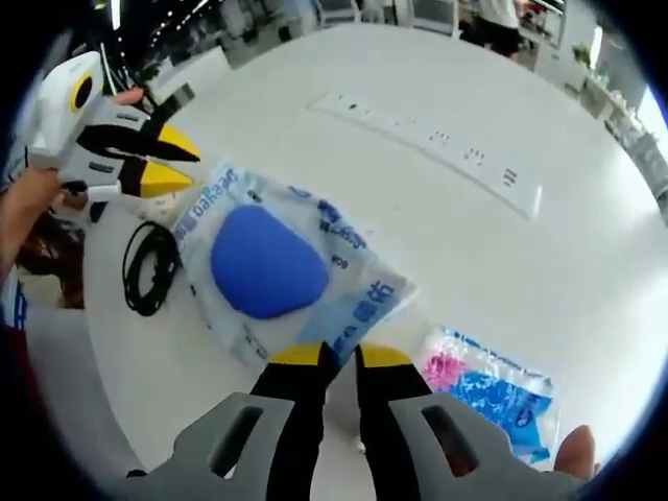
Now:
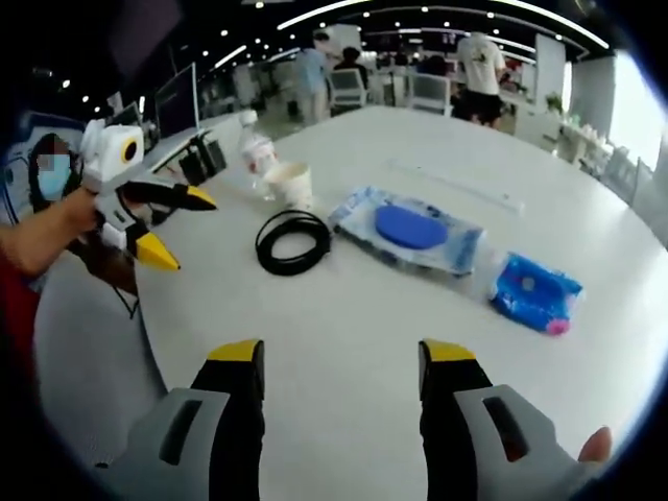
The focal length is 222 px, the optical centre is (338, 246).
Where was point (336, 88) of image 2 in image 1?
[325, 9]
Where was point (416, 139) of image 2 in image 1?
[377, 60]
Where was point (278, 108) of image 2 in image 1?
[271, 34]
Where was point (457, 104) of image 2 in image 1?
[467, 30]
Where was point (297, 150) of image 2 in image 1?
[216, 99]
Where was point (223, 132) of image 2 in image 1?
[194, 73]
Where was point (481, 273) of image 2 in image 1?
hidden
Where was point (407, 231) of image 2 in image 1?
[247, 274]
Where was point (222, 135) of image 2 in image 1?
[193, 76]
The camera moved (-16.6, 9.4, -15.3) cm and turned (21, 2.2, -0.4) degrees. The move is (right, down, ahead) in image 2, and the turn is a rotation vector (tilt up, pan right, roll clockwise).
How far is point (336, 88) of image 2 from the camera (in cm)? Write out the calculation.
Same point in image 1: (325, 9)
Lens distortion: too large to triangulate
Depth by eye: about 232.2 cm
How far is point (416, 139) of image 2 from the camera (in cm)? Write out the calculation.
Same point in image 1: (377, 60)
Lens distortion: too large to triangulate
Depth by eye: about 56.4 cm
